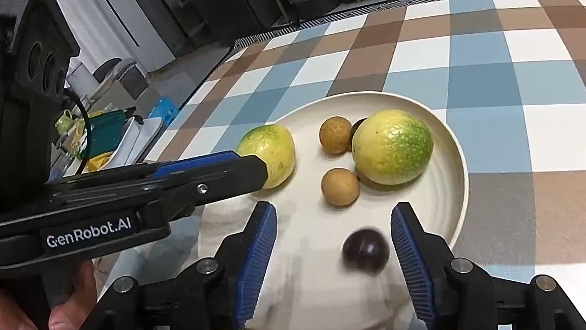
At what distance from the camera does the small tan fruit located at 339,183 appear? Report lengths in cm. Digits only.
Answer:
19.1
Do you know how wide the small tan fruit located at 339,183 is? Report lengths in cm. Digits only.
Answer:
2.5
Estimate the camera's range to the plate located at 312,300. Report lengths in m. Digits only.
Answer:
0.162
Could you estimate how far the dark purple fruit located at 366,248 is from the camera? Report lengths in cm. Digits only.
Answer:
15.3
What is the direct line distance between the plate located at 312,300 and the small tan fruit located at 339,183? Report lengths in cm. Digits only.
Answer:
7.8
